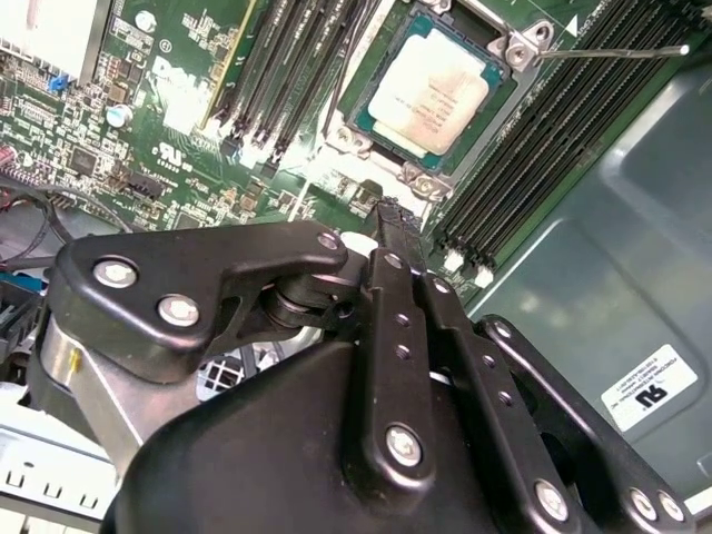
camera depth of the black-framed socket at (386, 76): 190 mm.
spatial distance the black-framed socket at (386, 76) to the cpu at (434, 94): 23 mm.
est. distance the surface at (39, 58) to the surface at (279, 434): 213 mm.
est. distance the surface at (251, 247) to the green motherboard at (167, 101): 146 mm.
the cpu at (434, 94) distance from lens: 194 mm.
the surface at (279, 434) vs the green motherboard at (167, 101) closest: The surface at (279, 434).
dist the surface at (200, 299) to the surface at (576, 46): 196 mm.
